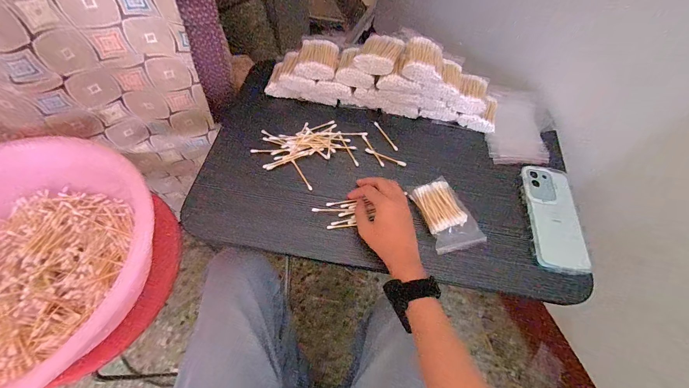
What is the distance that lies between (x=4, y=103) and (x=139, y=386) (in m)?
0.67

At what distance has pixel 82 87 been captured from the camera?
427mm

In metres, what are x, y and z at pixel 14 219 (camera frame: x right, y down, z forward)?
(-0.490, 0.038, 0.437)

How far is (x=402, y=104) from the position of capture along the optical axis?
0.51 metres

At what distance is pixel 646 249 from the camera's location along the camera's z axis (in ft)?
1.59

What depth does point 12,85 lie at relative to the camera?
380 millimetres

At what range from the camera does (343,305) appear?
32.98 inches

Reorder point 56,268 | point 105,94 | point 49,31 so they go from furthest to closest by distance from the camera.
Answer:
point 105,94 → point 56,268 → point 49,31

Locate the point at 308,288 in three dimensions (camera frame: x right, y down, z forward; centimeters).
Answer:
(-10.4, 27.1, 85.0)

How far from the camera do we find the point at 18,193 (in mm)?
432

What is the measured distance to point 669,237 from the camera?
46.1 cm

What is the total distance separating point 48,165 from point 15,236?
0.11 m

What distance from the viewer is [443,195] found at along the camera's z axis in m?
0.44

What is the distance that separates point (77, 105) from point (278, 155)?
0.31 meters

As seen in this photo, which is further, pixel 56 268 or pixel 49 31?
pixel 56 268

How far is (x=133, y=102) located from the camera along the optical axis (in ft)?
1.61

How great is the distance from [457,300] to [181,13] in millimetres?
897

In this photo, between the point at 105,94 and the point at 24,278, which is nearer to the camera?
the point at 24,278

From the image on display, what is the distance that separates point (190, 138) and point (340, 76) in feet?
1.08

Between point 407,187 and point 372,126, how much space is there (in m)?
0.13

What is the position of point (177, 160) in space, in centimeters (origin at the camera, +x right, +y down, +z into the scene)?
(-38.3, -7.7, 67.3)

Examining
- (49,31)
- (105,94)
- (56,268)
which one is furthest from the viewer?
(105,94)

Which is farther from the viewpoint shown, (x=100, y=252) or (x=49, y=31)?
(x=100, y=252)
